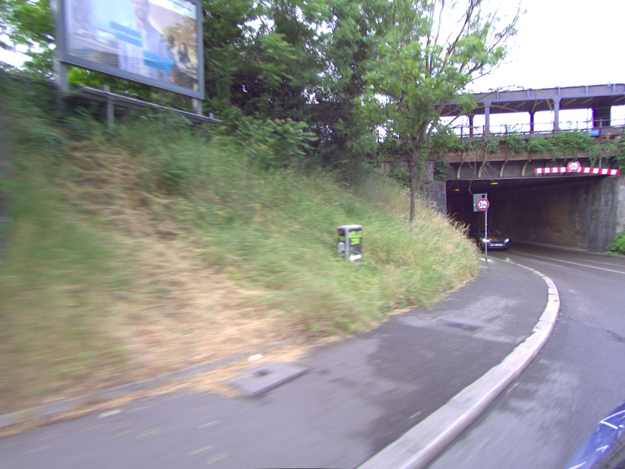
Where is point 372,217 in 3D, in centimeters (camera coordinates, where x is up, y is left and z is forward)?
(48, -181, 1171)

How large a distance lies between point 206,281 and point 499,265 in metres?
14.1

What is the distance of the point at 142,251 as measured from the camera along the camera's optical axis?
5.50 metres

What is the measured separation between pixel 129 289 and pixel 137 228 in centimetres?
213

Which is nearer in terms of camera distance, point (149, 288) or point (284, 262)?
point (149, 288)

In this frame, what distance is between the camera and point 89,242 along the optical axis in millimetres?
4443

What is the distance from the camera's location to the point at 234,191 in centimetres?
814

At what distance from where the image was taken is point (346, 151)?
17691 millimetres

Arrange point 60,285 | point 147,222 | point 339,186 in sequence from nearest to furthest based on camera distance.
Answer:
point 60,285 < point 147,222 < point 339,186

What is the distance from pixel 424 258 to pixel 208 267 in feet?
19.5

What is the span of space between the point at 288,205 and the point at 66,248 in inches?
236

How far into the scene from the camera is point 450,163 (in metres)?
21.7

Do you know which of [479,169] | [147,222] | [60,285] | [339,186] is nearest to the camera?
[60,285]

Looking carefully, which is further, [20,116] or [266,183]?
[266,183]

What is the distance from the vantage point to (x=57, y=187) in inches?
242

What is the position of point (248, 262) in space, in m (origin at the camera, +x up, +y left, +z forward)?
(-0.40, 0.98, 5.85)

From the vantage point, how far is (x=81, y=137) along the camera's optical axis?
7970mm

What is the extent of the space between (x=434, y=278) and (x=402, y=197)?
9.80 m

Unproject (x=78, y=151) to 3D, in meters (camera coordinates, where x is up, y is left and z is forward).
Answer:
(1.60, 4.66, 7.56)

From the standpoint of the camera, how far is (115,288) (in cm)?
423

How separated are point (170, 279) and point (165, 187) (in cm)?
323

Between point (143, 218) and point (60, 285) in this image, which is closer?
point (60, 285)

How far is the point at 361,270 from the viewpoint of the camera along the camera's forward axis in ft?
25.1
